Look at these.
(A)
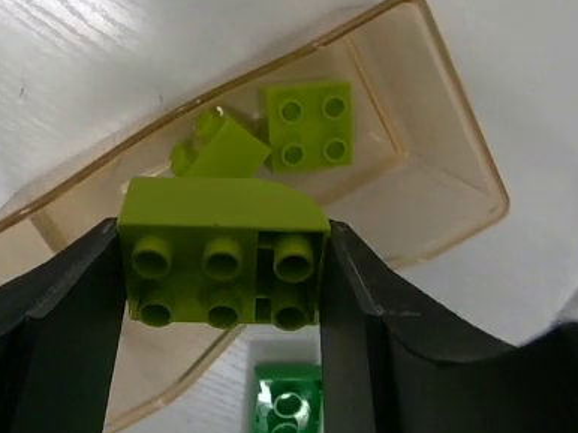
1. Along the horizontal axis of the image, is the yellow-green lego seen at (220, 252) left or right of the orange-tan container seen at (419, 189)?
left
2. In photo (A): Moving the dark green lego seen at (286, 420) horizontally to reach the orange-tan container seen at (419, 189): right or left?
right
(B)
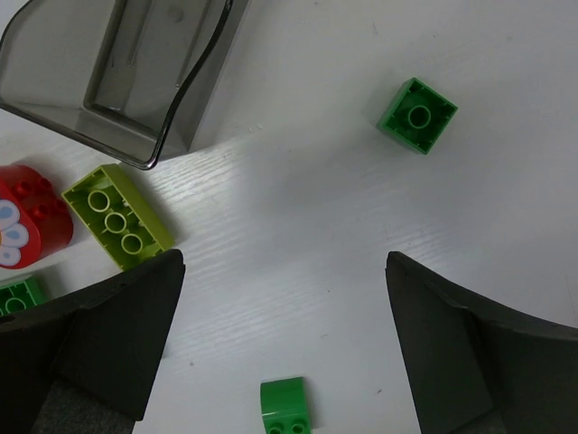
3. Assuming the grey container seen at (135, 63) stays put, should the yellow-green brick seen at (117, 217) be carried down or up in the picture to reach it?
up
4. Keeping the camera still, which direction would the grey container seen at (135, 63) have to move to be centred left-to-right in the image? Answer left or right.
right
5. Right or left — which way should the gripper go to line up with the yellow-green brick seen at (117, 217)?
left
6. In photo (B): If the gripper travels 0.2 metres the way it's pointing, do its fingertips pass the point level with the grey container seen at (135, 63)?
yes
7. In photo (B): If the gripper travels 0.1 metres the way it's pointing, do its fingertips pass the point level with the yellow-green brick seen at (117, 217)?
yes
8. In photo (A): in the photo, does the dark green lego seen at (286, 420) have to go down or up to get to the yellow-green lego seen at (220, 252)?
up
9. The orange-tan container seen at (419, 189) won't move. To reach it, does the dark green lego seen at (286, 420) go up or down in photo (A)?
up
